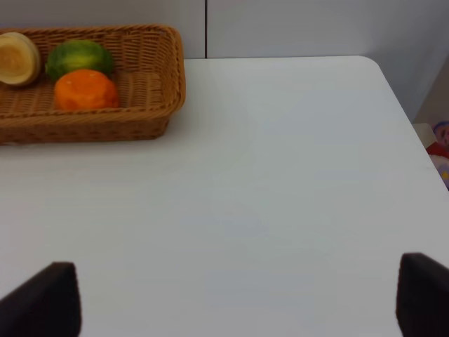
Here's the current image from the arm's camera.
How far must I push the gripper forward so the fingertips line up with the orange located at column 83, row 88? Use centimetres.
40
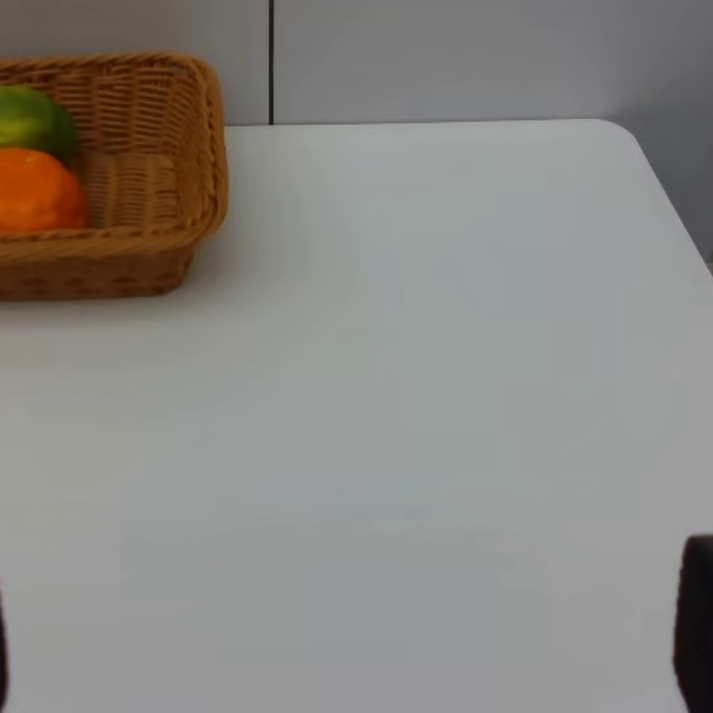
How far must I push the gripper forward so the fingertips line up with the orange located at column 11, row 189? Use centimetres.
40
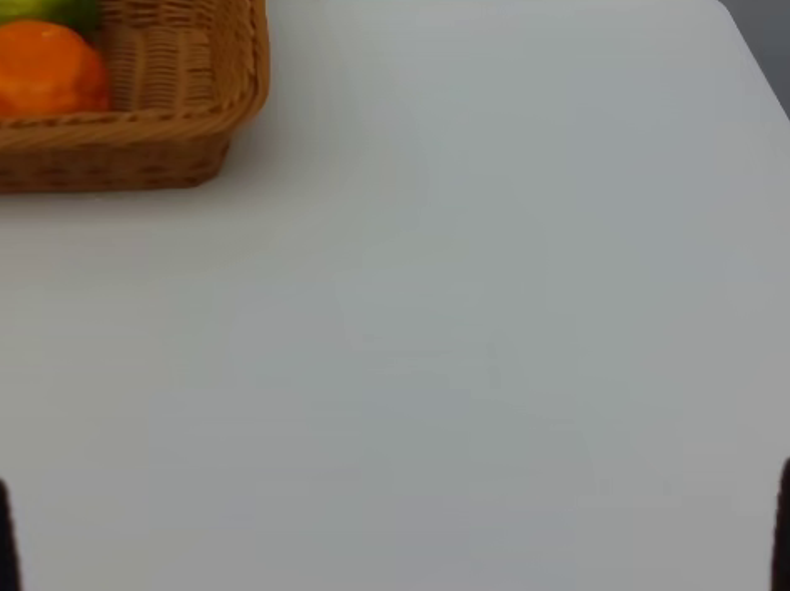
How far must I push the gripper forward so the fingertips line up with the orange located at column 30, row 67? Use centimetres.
40
